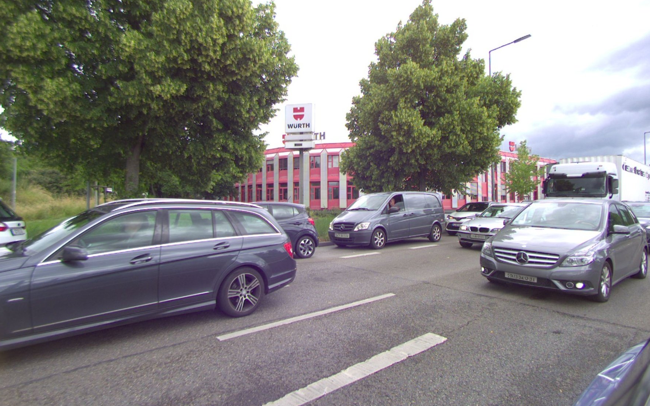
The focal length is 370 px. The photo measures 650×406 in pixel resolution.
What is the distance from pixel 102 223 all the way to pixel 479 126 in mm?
16572

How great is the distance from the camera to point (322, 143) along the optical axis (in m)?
40.8

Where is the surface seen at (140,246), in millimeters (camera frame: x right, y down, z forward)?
(-2001, 452, 3923)

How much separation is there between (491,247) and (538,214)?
78.6 inches

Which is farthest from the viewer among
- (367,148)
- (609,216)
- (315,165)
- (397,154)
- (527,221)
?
(315,165)

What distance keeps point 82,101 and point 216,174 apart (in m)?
5.75

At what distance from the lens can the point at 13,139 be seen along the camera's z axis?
1050 centimetres

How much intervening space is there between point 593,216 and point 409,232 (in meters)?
5.96

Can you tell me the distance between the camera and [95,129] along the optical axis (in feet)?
35.0

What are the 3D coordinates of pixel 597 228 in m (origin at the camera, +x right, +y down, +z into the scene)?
(4.32, 0.39, 5.90)

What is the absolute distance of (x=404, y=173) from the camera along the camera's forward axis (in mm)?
19926

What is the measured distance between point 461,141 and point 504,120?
431 cm

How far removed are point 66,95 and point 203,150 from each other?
3.73 m

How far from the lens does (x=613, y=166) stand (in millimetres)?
16229

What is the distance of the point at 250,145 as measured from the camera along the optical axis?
12.8 m

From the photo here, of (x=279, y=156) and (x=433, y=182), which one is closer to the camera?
(x=433, y=182)

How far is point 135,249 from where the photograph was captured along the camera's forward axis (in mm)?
3883

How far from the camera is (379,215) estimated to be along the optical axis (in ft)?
38.2

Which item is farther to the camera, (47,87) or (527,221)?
(47,87)

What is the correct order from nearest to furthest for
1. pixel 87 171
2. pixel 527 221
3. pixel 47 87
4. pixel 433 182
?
pixel 527 221 → pixel 47 87 → pixel 87 171 → pixel 433 182

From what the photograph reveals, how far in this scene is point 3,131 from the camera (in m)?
10.1

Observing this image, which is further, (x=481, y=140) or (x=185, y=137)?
(x=481, y=140)

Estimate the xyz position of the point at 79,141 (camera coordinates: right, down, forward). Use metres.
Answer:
(-8.04, -1.94, 11.73)
